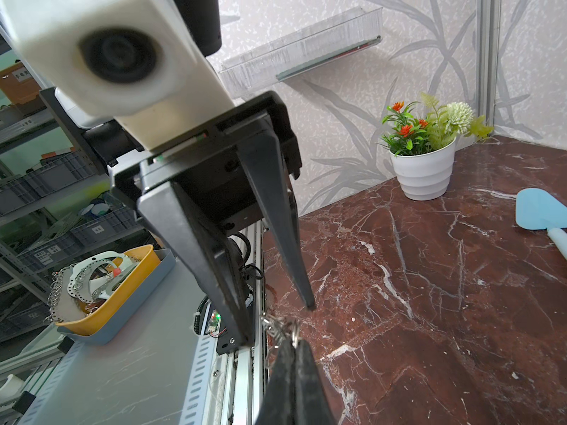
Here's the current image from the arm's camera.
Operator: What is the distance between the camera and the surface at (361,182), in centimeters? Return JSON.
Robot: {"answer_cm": 76.1}
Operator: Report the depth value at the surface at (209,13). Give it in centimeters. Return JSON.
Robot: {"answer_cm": 14.6}
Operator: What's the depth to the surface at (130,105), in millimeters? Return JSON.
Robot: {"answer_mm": 85}
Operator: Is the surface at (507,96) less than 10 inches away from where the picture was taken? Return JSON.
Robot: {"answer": false}
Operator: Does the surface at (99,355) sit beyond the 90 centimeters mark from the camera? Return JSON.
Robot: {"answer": false}
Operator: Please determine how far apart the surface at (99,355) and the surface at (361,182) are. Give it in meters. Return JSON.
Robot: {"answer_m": 0.791}
